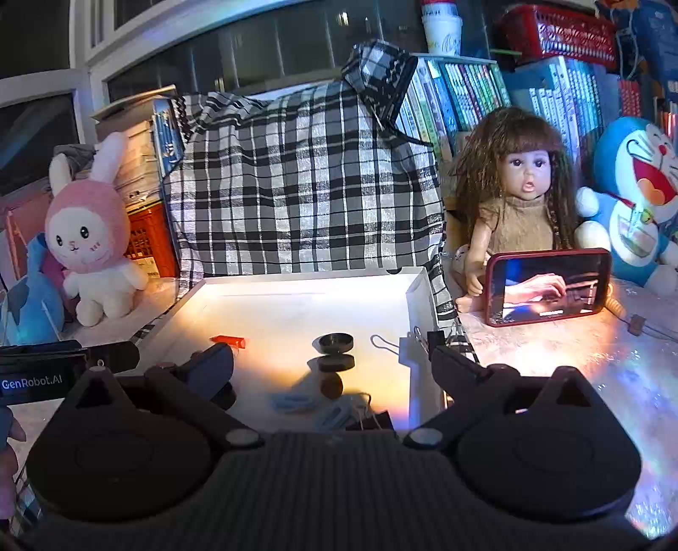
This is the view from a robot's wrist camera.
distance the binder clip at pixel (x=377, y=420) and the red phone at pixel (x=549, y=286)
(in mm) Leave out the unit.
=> 231
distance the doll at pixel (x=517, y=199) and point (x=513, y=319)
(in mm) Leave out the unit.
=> 139
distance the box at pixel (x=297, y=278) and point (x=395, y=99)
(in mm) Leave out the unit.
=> 253
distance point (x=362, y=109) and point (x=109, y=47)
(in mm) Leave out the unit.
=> 755
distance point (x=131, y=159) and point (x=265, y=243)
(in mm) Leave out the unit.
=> 285
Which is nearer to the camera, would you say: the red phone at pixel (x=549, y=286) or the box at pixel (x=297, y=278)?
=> red phone
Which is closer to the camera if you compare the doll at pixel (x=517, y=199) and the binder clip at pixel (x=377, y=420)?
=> binder clip
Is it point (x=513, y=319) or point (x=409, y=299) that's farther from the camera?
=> point (x=409, y=299)
